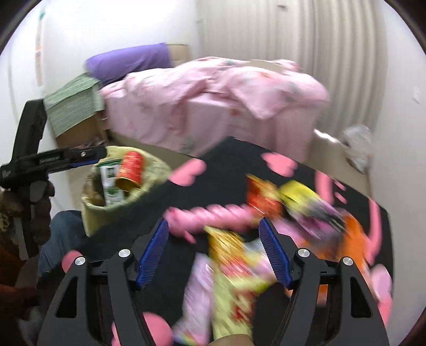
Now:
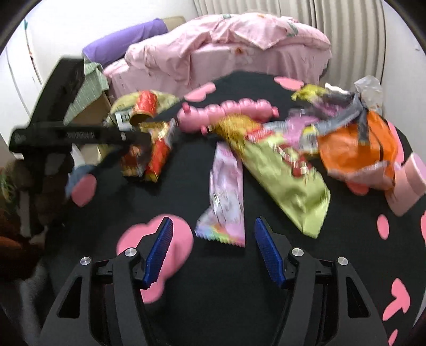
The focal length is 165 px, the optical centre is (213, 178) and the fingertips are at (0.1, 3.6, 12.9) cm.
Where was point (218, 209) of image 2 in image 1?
[190, 325]
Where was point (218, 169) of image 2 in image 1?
[193, 289]
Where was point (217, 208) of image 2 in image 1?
[189, 325]
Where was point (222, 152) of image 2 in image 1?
[200, 270]
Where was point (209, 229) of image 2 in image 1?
[183, 338]
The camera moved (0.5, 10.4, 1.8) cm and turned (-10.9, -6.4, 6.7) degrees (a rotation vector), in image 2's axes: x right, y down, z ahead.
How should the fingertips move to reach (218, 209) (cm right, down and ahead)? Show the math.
Match in image 1: (190, 325)
Lens distortion: too large to triangulate
Estimated depth ≈ 12.8 cm
Right of the camera = (x - centre x) · depth / focal length = (218 - 213) · 12.8 / 165 = 0.4 cm
Down from the camera = (y - centre y) · depth / focal length = (209 - 178) · 12.8 / 165 = 2.4 cm
From the fingertips = (right, down, depth) - fingertips = (0.4, 2.4, 12.8) - (0.1, 3.6, 12.9) = (0.3, -1.2, -0.1) cm
Between the fingers? maybe
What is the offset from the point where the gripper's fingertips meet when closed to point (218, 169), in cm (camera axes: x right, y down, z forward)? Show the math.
Match in image 1: (193, 289)
Lens distortion: too large to triangulate
Estimated depth ≈ 15.9 cm
Right of the camera = (x - centre x) · depth / focal length = (218 - 213) · 15.9 / 165 = 0.5 cm
Down from the camera = (y - centre y) · depth / focal length = (169 - 178) · 15.9 / 165 = -0.9 cm
From the fingertips = (right, down, depth) - fingertips = (0.5, -0.9, 15.9) - (0.1, 3.6, 12.9) = (0.4, -4.5, 3.0) cm
Between the fingers? no
